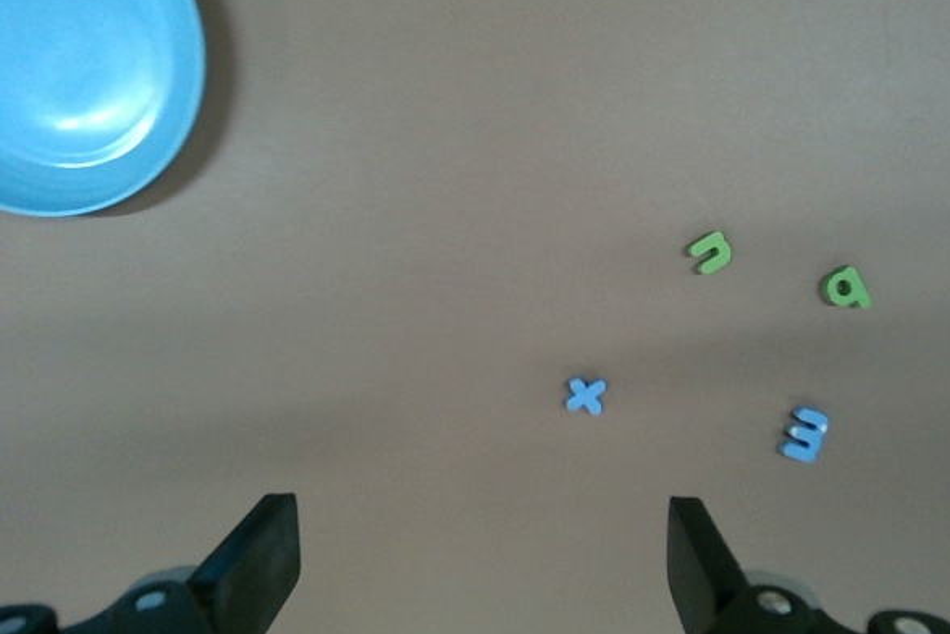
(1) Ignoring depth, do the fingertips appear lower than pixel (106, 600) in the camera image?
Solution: Nope.
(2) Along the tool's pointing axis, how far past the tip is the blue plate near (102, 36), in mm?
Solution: About 238 millimetres.
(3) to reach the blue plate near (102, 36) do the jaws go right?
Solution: Nope.
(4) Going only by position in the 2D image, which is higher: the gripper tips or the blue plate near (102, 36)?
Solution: The blue plate near (102, 36).
